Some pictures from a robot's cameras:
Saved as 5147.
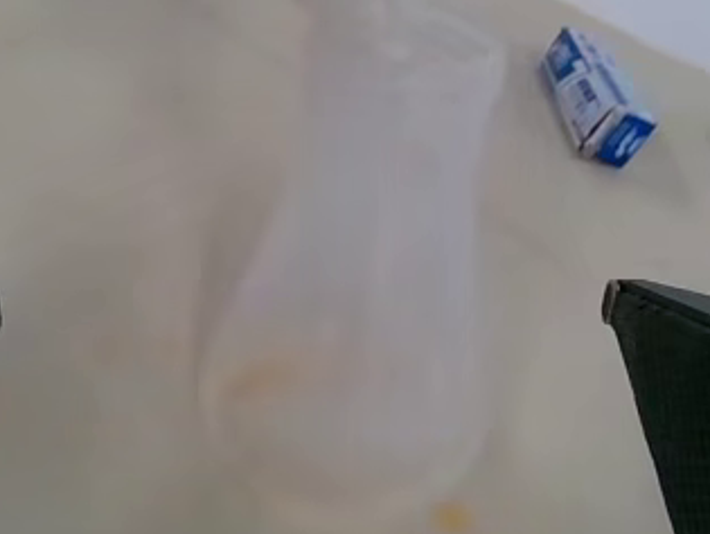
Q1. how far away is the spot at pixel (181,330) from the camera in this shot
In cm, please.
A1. 31.6

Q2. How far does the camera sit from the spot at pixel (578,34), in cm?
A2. 65.4

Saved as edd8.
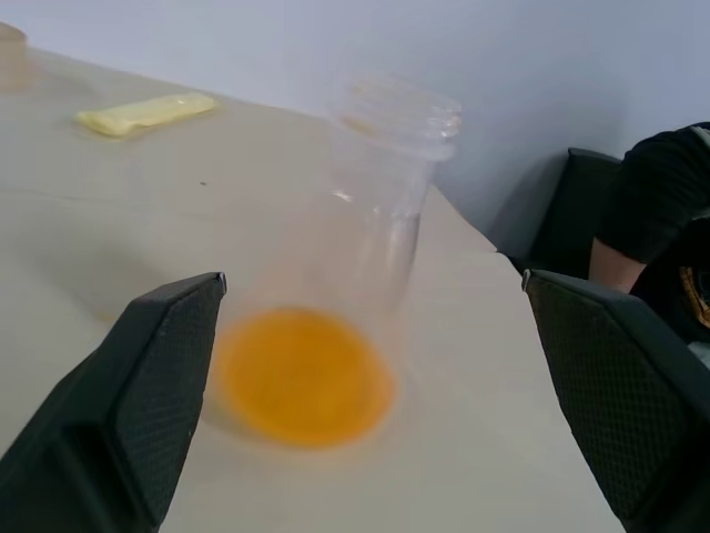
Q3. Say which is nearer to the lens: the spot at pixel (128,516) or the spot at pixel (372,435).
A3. spot at pixel (128,516)

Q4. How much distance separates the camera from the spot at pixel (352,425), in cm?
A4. 22.9

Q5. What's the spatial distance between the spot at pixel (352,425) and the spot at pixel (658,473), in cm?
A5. 18.2

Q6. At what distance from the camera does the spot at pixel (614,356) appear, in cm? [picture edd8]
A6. 6.9

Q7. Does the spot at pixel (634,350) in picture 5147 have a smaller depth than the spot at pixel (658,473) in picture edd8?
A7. No

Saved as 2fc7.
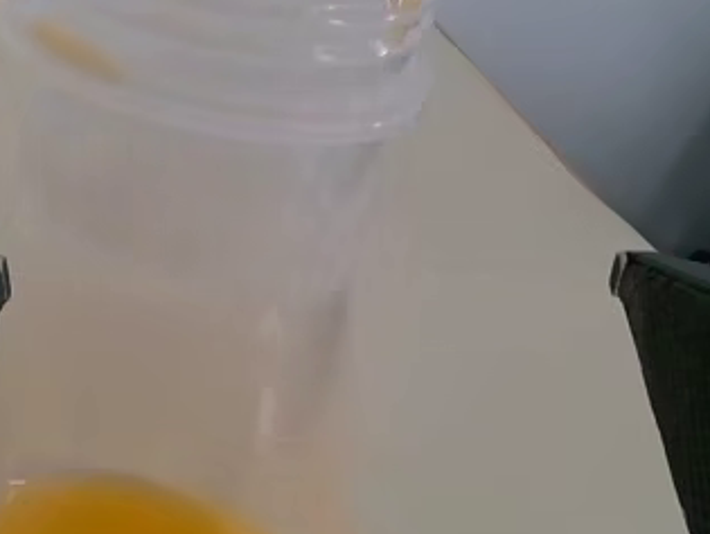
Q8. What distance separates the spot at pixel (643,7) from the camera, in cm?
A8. 84.2

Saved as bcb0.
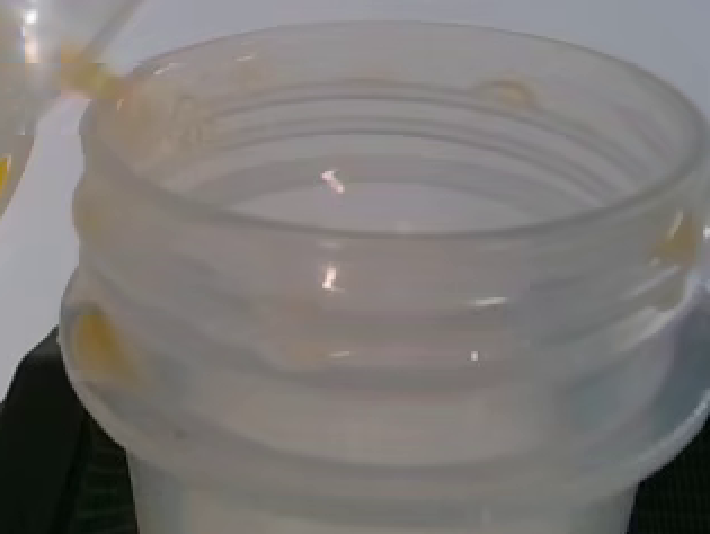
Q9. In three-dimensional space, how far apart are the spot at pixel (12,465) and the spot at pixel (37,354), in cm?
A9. 1.1

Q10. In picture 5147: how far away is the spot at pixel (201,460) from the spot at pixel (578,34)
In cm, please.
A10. 48.9

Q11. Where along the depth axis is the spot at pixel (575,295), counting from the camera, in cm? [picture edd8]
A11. 8.0

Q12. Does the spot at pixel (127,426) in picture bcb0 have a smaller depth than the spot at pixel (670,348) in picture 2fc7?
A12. Yes

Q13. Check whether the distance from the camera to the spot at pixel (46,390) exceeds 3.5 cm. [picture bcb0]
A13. Yes

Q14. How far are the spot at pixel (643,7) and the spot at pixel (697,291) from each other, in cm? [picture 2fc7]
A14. 82.5

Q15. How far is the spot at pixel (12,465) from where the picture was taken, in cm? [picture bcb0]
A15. 6.3

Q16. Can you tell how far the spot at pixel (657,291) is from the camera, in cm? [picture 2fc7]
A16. 9.7

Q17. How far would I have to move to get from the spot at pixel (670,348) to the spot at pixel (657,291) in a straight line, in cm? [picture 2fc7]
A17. 0.6

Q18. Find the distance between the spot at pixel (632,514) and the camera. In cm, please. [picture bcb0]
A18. 8.2

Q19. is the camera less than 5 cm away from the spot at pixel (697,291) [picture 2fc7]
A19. No

